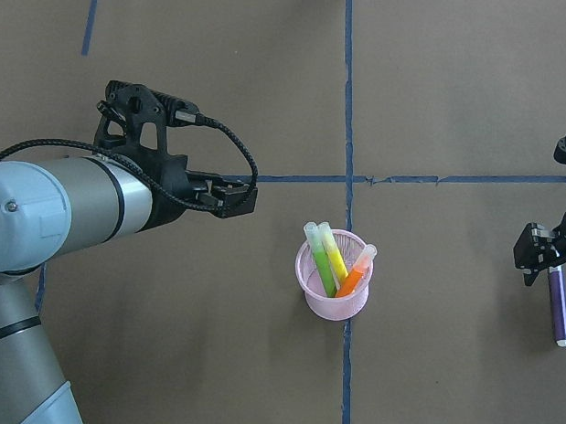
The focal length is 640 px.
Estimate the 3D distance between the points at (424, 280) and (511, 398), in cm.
18.5
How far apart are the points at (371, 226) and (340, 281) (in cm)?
12.6
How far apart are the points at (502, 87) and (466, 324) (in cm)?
37.1
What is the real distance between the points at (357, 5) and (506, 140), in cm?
32.5
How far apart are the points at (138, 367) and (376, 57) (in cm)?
56.2
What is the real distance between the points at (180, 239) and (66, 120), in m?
0.263
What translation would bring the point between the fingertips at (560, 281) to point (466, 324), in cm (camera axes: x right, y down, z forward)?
-11.7, 5.6, 1.2
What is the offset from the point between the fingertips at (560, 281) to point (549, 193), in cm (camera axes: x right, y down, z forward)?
1.1, -12.1, 8.1
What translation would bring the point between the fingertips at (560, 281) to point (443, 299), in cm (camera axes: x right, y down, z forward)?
-14.6, 2.4, 2.3
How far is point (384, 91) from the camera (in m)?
0.949
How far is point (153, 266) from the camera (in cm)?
85.3
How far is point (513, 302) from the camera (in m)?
0.835
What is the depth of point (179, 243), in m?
0.860
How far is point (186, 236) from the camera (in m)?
0.865
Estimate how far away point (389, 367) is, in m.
0.802
